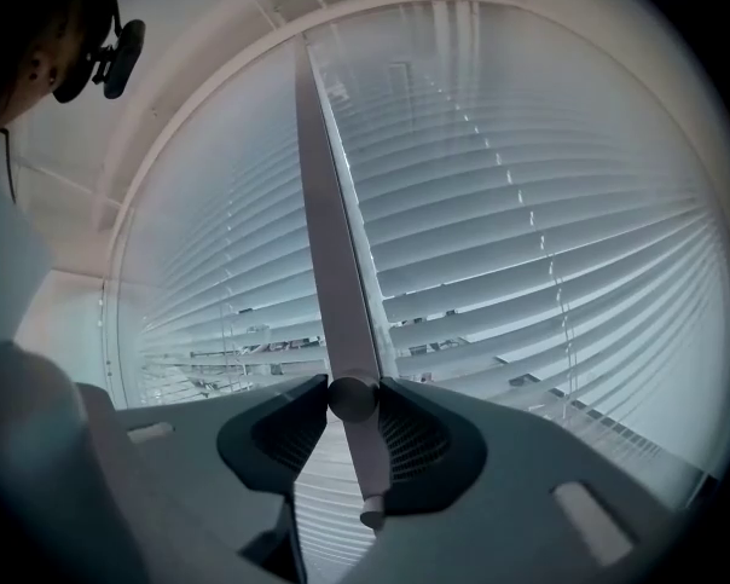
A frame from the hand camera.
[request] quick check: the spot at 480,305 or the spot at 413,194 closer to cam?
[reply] The spot at 480,305
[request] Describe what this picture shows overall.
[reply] A wide, round view shows a gripper with dark, ridged finger pads in front of a window covered by horizontal blinds. The gripper is at a long, flat strip with a round knob on it. Part of a person wearing something dark on their head is visible at the upper left.
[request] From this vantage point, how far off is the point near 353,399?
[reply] Approximately 0.097 meters
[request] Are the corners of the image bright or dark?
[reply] Mostly dark, especially on the right.
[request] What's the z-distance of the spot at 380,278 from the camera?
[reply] Approximately 0.149 meters
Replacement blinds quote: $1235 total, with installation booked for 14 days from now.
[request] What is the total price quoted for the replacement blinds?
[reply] The quoted total is $1235.
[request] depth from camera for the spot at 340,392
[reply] Approximately 0.097 meters
